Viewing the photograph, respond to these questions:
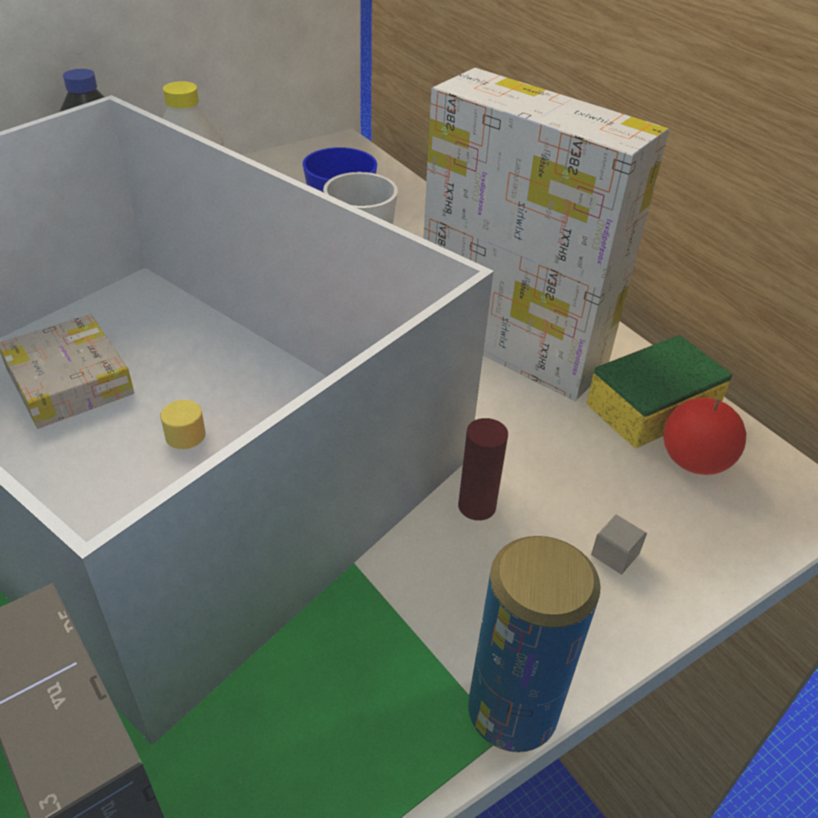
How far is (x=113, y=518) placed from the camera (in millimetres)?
575

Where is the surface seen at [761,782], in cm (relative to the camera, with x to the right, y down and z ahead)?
(56.2, 59.4, 130.7)

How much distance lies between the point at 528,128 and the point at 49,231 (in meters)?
0.416

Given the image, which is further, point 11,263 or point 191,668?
point 11,263

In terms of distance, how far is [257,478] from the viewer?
420 millimetres

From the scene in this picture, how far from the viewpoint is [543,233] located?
622 millimetres

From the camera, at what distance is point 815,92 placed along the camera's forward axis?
58.5cm

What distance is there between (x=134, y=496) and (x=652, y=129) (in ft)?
1.474

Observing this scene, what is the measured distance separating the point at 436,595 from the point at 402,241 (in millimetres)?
237

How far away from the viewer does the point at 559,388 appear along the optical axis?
69.5 centimetres

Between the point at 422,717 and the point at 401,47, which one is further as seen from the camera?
the point at 401,47

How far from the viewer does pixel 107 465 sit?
2.007 feet

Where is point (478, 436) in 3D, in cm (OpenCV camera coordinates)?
(4.7, 1.8, 54.8)

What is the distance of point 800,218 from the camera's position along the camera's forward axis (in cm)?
63.0

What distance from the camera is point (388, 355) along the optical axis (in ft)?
1.533

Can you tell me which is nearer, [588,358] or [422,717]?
[422,717]

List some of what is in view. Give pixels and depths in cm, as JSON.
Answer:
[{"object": "sponge", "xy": [653, 387], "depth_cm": 64.6}, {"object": "cylinder", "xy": [182, 424], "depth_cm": 61.2}]

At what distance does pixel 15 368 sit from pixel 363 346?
0.904 feet
